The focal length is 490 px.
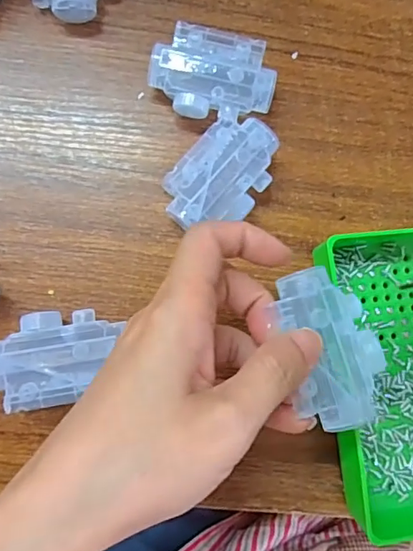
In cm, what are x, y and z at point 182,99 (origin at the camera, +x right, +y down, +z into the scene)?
(-1.3, -9.7, 26.6)

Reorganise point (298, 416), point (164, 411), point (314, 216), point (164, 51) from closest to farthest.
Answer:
1. point (164, 411)
2. point (298, 416)
3. point (164, 51)
4. point (314, 216)

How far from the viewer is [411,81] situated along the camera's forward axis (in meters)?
0.299

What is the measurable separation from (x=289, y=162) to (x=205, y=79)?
6.9 cm

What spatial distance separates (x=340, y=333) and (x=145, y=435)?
3.82 inches

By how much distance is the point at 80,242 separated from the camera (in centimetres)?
27.5

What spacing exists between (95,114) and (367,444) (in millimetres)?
237

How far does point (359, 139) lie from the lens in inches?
11.51

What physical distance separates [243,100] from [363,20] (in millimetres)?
105

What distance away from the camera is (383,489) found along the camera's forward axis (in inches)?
10.47

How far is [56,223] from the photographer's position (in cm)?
27.5

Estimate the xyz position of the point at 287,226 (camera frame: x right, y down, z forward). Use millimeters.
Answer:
(48, -29, 286)

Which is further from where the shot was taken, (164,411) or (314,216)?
(314,216)

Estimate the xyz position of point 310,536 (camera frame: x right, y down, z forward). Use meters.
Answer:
(0.074, 0.184, 0.361)

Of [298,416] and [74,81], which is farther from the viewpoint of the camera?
[74,81]

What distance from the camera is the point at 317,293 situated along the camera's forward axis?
21.8 cm

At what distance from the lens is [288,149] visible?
289 mm

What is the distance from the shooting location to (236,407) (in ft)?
0.566

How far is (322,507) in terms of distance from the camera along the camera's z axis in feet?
0.907

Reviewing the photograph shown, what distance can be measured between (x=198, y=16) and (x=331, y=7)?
0.278 ft

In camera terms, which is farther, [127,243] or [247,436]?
[127,243]

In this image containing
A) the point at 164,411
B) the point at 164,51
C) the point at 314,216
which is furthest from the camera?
the point at 314,216

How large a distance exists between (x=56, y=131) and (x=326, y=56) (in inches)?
6.68
